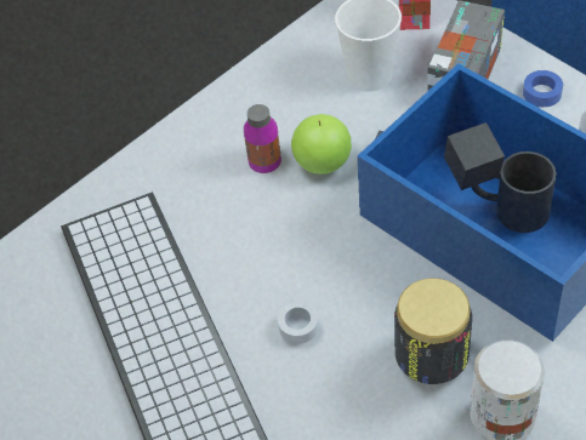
Can you tell how far the mug at (521, 204) is from the camera (meters)?
In this image, the depth of the mug at (521, 204) is roughly 1.50 m.

Depth of the can at (506, 390) from the viewer (meters)?
The can at (506, 390) has a depth from the camera of 1.29 m.

Estimate how far from the lens the keyboard at (168, 352) is. Give it in meters.
By my estimate, the keyboard at (168, 352) is 1.46 m from the camera.

